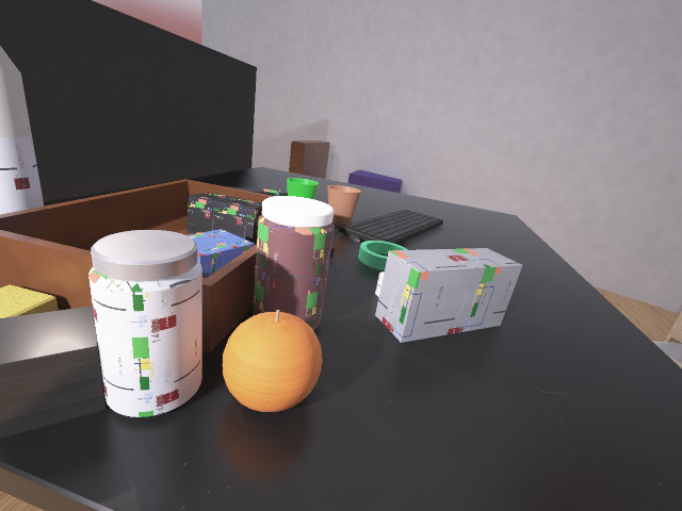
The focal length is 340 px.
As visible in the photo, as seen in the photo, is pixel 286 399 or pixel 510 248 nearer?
pixel 286 399

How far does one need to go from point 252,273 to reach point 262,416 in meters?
0.175

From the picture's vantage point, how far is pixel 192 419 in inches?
10.51

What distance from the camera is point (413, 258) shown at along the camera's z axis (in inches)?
16.15

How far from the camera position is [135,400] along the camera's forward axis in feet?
0.819

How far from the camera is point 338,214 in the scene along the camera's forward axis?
837 millimetres

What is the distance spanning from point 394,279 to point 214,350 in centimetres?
21.7

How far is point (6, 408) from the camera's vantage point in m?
0.226

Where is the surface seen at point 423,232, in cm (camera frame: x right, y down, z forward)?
(21.7, -6.0, 89.2)

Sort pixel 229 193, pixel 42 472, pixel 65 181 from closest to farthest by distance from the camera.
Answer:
pixel 42 472, pixel 229 193, pixel 65 181

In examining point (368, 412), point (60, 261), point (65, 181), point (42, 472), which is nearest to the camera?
point (42, 472)

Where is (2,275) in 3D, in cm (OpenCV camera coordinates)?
(-36.6, 2.1, 36.6)

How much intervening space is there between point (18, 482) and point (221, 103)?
1273mm

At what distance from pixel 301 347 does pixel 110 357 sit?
0.438 ft

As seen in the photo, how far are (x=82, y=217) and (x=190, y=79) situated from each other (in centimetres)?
77.4

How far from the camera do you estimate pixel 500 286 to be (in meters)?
0.446

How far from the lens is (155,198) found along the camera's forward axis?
24.76 inches

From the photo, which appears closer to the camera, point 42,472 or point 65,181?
point 42,472

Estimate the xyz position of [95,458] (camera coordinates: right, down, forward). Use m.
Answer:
(-0.166, 0.137, 0.228)

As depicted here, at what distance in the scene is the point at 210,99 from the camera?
118.7cm

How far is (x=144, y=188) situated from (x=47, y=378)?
1.467 feet

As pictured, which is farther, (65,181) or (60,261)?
(65,181)

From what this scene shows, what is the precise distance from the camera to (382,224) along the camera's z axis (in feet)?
2.772
